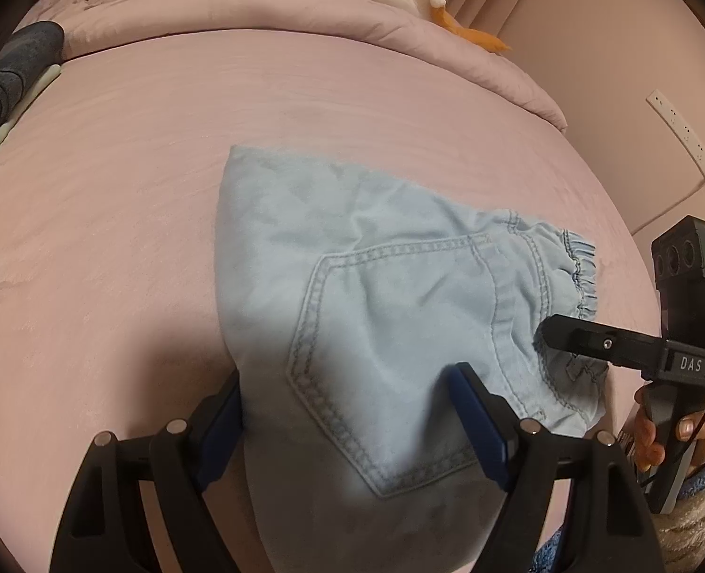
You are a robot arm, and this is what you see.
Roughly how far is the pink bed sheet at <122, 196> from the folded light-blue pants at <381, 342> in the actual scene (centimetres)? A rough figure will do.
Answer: 15 centimeters.
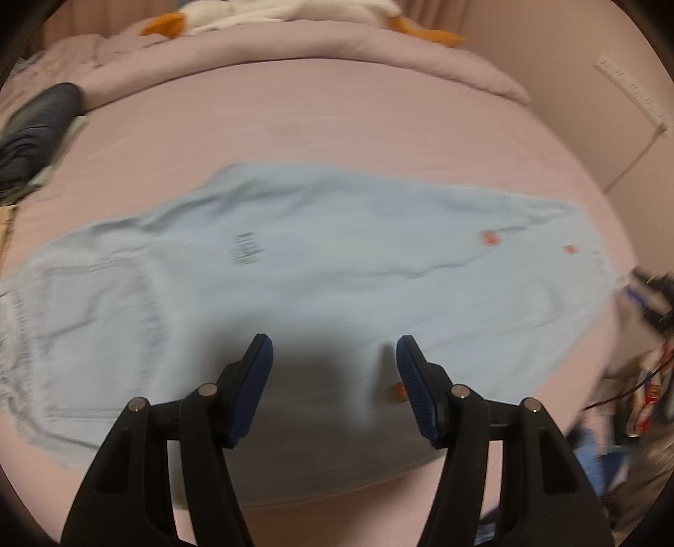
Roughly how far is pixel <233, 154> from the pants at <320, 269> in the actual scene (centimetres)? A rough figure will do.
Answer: 14 centimeters.
